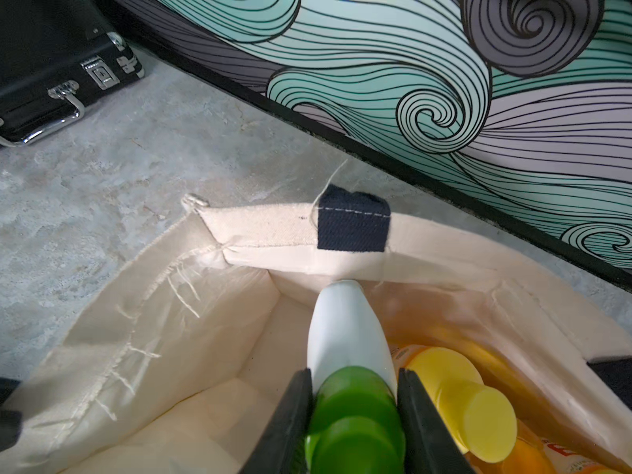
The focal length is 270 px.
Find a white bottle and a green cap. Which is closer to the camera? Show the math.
White bottle: pixel (347, 336), depth ≈ 10.4 cm
Green cap: pixel (354, 440), depth ≈ 6.2 cm
Comparison: 6.2 < 10.4
Closer: green cap
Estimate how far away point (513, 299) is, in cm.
15.8
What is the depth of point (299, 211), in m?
0.138
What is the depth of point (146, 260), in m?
0.127
